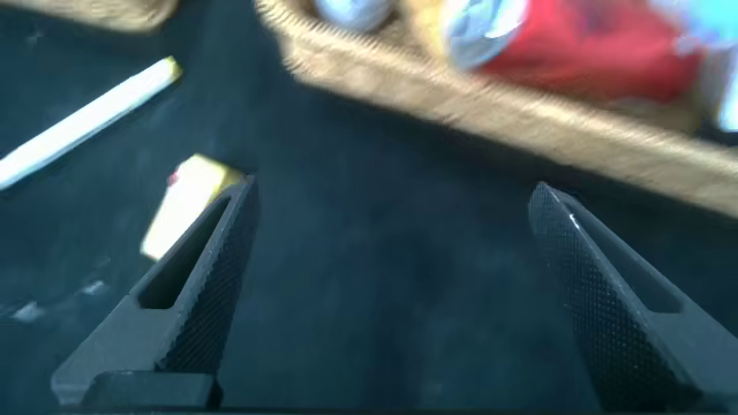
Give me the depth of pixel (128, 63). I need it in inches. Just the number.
10.9

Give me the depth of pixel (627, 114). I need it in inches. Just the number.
9.9

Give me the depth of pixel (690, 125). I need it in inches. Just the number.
9.9

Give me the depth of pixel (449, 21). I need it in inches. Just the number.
8.4

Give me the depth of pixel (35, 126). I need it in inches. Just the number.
10.8

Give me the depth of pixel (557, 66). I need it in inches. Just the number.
7.3

